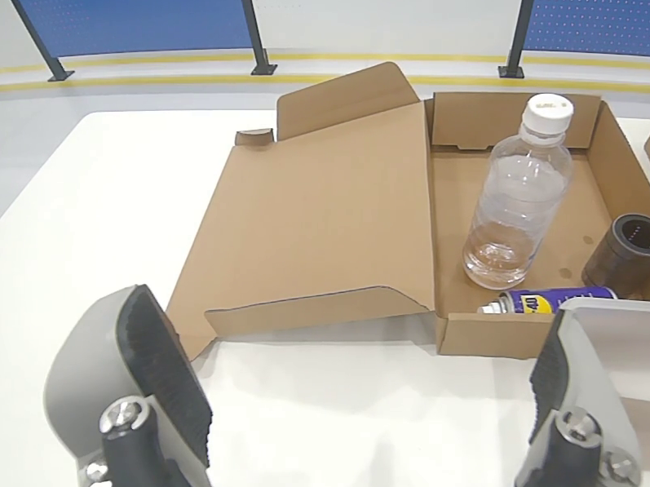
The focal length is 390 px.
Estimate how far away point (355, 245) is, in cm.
37.7
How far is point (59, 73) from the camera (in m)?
2.55
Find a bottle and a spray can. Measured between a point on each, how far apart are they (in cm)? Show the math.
Bottle: pixel (524, 188), depth ≈ 28.7 cm
Spray can: pixel (517, 299), depth ≈ 33.4 cm
Difference in the image plane ≈ 8.4 cm
Depth difference = 33.4 - 28.7 = 4.7 cm
Straight-line distance = sqrt(difference in the image plane^2 + depth difference^2) = sqrt(8.4^2 + 4.7^2) = 9.6 cm
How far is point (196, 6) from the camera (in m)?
2.16
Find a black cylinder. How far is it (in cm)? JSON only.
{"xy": [637, 242], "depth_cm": 35.0}
